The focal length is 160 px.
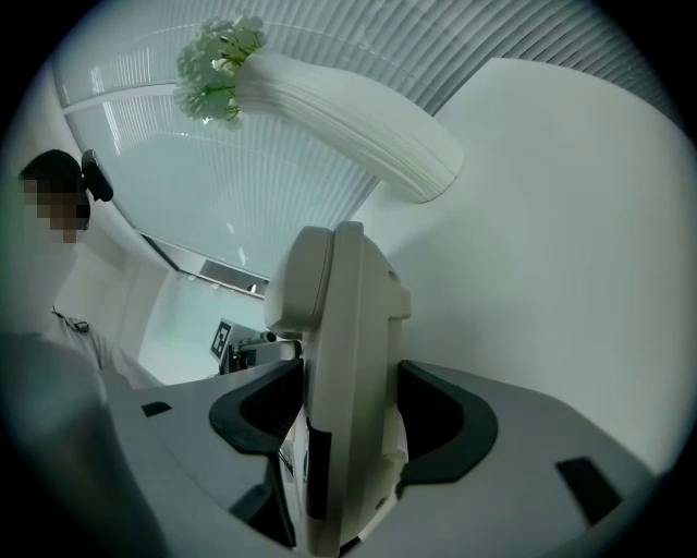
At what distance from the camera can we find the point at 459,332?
97 millimetres

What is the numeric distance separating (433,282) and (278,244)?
72.0cm

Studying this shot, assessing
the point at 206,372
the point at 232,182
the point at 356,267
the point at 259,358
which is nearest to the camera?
the point at 356,267

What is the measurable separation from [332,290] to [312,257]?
1.8 cm

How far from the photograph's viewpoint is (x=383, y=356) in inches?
2.83

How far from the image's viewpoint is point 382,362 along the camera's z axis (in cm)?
7.1

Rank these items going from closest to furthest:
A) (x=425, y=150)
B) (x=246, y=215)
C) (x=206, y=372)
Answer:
(x=425, y=150), (x=246, y=215), (x=206, y=372)

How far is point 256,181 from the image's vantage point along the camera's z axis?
431 millimetres

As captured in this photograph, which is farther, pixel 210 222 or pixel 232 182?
pixel 210 222

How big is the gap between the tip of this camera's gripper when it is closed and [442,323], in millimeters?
81

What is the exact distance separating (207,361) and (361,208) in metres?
2.116

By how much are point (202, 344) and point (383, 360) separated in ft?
7.175

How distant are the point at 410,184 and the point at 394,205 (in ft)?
0.322

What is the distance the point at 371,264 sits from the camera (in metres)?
0.079

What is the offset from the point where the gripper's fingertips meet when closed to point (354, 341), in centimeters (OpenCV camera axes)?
(0.9, -2.8, -4.4)

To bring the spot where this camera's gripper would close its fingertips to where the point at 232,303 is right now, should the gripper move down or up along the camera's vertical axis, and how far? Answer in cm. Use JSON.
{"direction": "down", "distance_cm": 24.7}

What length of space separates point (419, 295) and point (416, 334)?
0.117 ft

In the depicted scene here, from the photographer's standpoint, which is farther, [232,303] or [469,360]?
[232,303]

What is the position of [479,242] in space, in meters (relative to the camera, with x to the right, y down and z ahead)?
(0.095, -0.026, 0.100)

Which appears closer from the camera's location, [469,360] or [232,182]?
[469,360]

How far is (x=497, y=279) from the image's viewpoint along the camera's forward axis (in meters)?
0.082

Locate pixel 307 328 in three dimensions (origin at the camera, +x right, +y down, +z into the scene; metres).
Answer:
(-0.019, 0.024, 0.074)

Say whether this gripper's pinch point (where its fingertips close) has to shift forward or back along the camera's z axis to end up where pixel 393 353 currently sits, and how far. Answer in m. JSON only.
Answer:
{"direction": "back", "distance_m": 0.023}

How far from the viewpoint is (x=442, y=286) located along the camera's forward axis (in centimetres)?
12.5

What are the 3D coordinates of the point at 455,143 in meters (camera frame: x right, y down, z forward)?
(0.102, -0.129, 0.114)

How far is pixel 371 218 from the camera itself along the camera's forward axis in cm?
32.6

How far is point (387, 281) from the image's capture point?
0.276 feet
